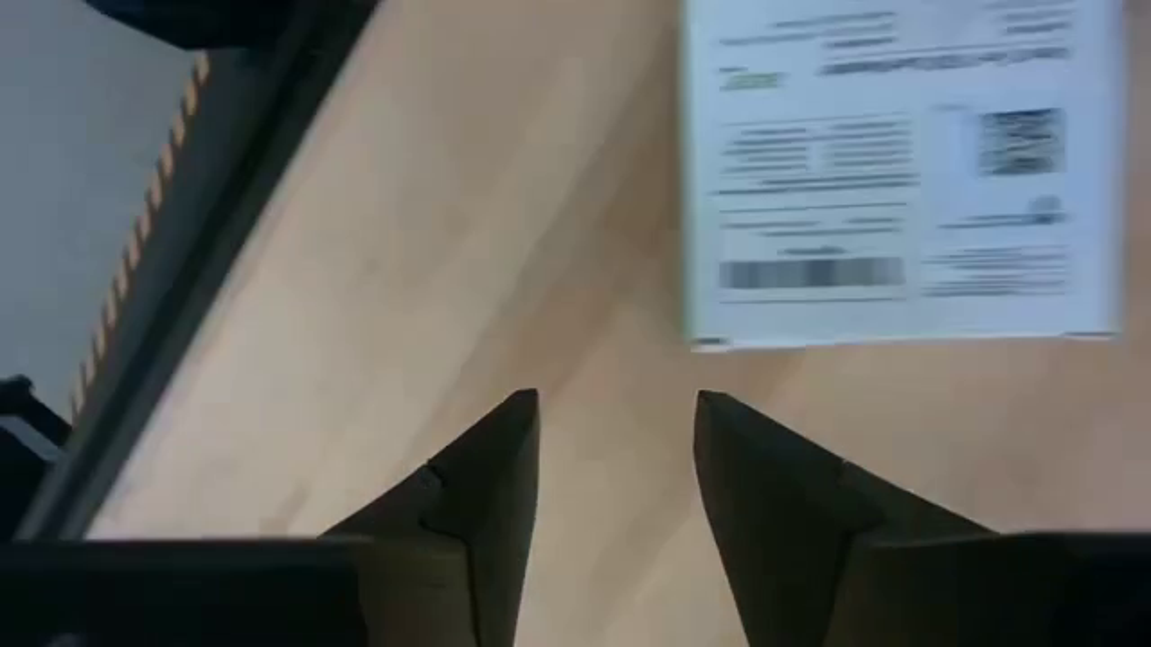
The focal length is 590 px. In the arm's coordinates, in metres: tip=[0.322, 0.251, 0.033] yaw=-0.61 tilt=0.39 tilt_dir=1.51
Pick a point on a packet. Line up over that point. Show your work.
Packet: at (900, 171)
Where the gripper would land: (648, 396)
Offset right in the picture ≈ 0.052 m
Offset up in the picture ≈ 0.050 m
Picture right, in the arm's axes = (cos(yaw), sin(yaw)) = (cos(-0.61), sin(-0.61)) = (0.820, -0.573)
Picture up, in the arm's axes = (-sin(yaw), cos(yaw)) = (0.573, 0.820)
Move = offset right × picture right + offset up × picture up = 0.052 × (0.820, -0.573) + 0.050 × (0.573, 0.820) = (0.071, 0.011) m
Target = tip + move = (0.322, 0.251) + (0.071, 0.011) = (0.393, 0.262) m
Length of the move = √(0.071² + 0.011²) = 0.072 m
Lined up before the move (within 0.02 m)? 0.072 ≥ 0.02, so no
